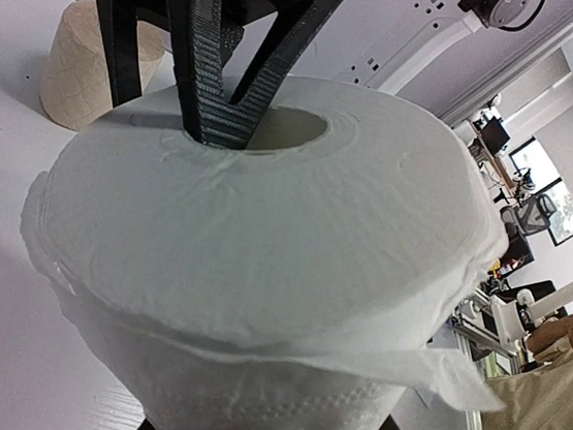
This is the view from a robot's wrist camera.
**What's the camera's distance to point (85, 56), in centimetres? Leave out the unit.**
25.7

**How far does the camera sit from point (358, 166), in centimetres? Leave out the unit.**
7.3

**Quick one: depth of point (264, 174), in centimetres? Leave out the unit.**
7.1

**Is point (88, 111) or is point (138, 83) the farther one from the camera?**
point (88, 111)

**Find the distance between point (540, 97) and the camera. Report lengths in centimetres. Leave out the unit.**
387.1

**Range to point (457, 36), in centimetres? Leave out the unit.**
30.9

